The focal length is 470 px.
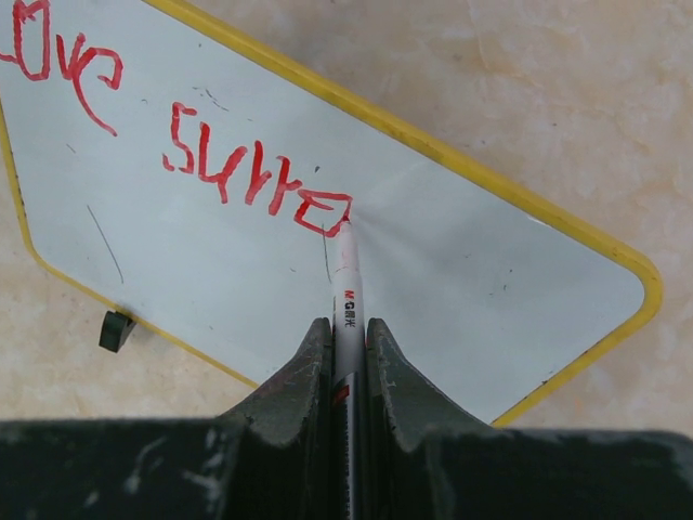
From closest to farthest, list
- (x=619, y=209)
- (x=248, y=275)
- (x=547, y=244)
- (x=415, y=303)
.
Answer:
(x=547, y=244) → (x=415, y=303) → (x=248, y=275) → (x=619, y=209)

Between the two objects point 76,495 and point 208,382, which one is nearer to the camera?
point 76,495

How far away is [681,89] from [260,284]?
0.341 metres

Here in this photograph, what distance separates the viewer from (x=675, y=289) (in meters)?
0.331

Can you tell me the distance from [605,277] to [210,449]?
16.7cm

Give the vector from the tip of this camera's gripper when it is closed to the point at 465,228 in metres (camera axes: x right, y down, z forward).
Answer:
(0.042, -0.034, 0.025)

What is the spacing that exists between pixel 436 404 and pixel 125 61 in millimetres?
180

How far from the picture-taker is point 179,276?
264 millimetres

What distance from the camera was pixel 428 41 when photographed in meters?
0.345

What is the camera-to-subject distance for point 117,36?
0.181 m

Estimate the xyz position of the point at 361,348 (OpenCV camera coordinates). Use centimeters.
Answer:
(0.4, 2.3, 12.0)

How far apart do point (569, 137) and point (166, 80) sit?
11.06 inches

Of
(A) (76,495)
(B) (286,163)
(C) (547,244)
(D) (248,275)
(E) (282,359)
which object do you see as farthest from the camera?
(E) (282,359)

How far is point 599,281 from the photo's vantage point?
0.165 meters

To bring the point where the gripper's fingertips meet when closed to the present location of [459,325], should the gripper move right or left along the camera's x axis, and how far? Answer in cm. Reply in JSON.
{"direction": "right", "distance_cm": 4.7}

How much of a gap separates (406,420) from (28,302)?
1.186 ft

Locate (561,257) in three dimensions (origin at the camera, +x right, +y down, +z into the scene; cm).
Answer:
(7.8, -0.1, 16.5)

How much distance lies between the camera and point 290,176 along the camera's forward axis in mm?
191

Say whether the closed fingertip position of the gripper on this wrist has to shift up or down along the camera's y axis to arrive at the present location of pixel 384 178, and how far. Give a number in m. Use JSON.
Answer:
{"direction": "up", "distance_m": 0.052}

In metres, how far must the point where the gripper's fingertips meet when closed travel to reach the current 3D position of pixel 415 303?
0.066

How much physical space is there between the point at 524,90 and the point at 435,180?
0.224 m

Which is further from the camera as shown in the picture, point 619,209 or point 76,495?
point 619,209

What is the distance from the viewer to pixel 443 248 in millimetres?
184

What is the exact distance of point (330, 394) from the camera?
3.39 inches

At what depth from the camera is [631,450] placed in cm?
3.1

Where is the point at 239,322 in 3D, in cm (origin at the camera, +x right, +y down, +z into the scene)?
(-6.0, 3.6, 26.9)
